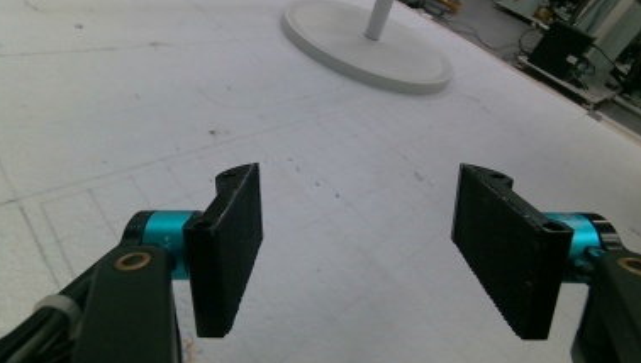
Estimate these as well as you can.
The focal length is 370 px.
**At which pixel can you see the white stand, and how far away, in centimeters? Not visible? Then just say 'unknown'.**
[363, 43], 40.7 centimeters

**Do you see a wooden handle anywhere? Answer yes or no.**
no

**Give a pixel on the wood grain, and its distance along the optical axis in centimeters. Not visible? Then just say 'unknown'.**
unknown

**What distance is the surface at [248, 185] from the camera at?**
approximately 9.4 centimeters

